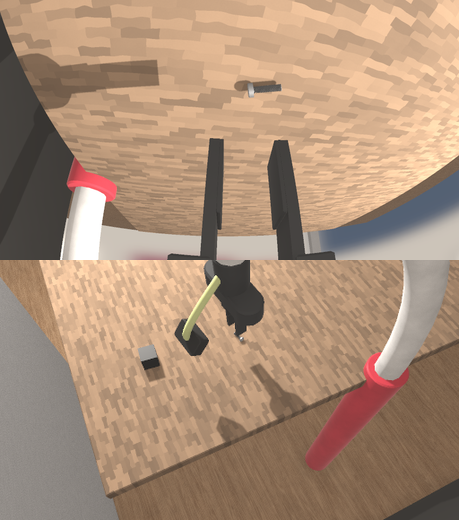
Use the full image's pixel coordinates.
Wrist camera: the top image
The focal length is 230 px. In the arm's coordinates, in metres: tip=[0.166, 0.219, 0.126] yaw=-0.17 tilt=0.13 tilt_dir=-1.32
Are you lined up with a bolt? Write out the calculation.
Bolt: pixel (262, 89)
Where the gripper would land: (238, 62)
Offset right in the image ~ 0.019 m
Offset up in the image ~ -0.019 m
Image right, in the arm's axes = (cos(yaw), sin(yaw)) = (cos(-0.17), sin(-0.17)) = (0.986, -0.169)
Image up, in the arm's axes = (-sin(yaw), cos(yaw)) = (0.169, 0.986)
Move = offset right * image right + offset up * image up = 0.019 * (0.986, -0.169) + (-0.019) * (0.169, 0.986) = (0.016, -0.022) m
Target = tip + move = (0.166, 0.219) + (0.016, -0.022) = (0.182, 0.197) m
Distance to move = sqrt(0.016**2 + (-0.022)**2) = 0.027 m
Lined up (within 0.02 m)? 0.027 >= 0.02, so no
